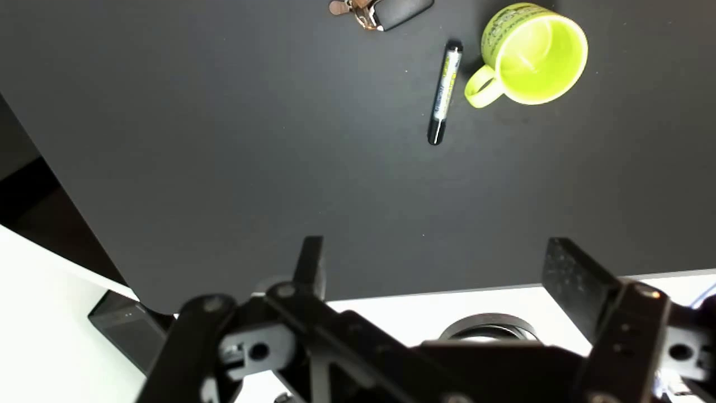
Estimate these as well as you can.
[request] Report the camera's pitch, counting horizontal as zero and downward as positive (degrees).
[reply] 56 deg.
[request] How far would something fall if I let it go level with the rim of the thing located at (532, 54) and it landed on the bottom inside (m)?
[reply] 0.087 m.
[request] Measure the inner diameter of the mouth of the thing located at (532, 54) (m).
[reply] 0.079 m.
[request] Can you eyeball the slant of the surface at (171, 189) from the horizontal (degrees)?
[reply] 0 deg.
